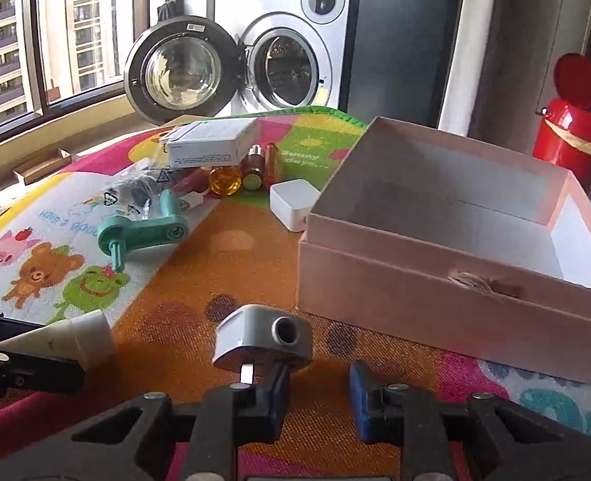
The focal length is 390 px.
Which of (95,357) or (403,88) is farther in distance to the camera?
(403,88)

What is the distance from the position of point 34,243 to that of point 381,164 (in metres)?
0.33

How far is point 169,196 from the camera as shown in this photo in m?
0.32

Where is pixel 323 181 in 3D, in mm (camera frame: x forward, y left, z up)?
(387, -28, 59)

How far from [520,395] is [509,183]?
0.21 meters

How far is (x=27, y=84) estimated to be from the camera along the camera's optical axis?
1605mm

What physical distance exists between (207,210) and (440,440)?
299 mm

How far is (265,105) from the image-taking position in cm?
159.7

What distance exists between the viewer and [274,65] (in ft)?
5.21

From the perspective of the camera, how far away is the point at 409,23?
3.480ft

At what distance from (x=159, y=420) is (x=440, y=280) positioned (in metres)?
0.15

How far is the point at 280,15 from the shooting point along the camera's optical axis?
1330mm

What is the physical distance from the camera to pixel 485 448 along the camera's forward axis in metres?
0.07

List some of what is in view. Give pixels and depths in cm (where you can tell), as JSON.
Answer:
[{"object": "open pink box", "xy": [465, 248]}, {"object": "red bin", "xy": [572, 131], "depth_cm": 88.4}, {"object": "white charger plug", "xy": [261, 340]}]

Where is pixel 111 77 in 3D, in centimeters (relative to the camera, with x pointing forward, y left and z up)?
(212.5, 117.4, 105.6)

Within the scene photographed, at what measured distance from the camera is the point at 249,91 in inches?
63.49

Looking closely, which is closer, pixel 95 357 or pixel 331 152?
pixel 95 357

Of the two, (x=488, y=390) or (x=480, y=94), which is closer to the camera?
(x=488, y=390)
